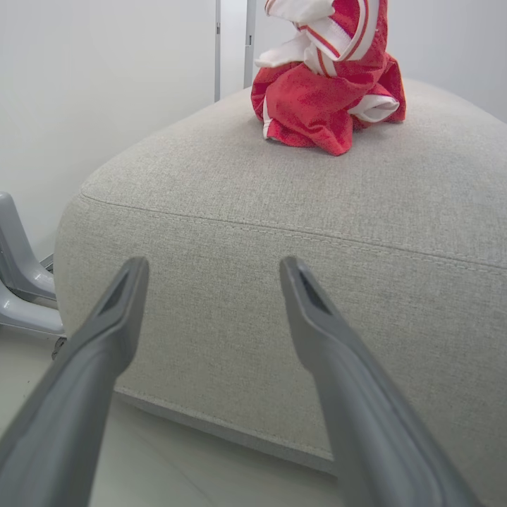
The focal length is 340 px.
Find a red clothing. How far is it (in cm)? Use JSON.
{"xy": [331, 90], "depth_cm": 30.5}
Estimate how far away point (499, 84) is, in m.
1.065
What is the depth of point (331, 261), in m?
0.247
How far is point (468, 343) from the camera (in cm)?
22.5
